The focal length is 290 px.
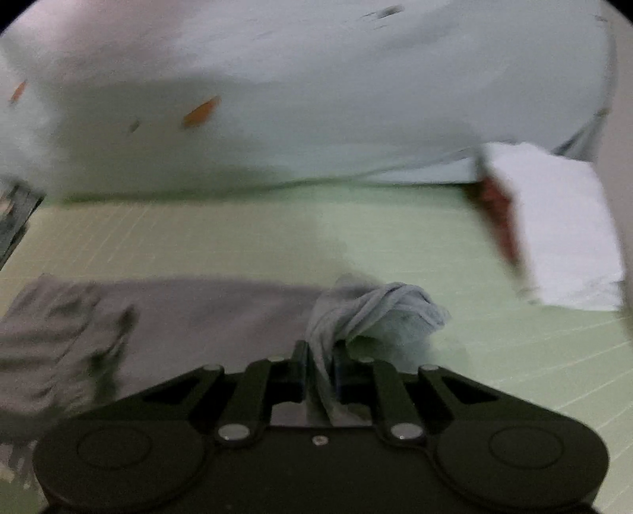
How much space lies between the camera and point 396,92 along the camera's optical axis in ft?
1.24

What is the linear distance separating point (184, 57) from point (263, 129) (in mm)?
169

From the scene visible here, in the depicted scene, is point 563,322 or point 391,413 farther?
point 563,322

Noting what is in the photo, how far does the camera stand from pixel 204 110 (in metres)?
0.35

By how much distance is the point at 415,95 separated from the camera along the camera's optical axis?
38.2 centimetres

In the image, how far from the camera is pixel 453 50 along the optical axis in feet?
1.03

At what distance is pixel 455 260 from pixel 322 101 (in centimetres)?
30.0

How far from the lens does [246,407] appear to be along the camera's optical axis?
6.3cm

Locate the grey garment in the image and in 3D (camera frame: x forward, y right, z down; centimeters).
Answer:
[222, 312], at (28.9, -10.3, 4.1)

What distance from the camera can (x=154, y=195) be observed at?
483 millimetres

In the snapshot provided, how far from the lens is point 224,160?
0.43 metres

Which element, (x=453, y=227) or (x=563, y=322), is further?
(x=453, y=227)

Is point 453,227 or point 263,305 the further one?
point 453,227

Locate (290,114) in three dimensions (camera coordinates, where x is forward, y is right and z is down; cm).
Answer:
(38.8, -4.6, -23.3)

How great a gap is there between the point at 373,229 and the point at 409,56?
0.900 ft

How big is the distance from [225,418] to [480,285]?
0.37 m

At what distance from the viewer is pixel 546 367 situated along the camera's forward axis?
0.24 m

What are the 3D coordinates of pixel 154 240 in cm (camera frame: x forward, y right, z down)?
(42.4, -27.4, -5.3)
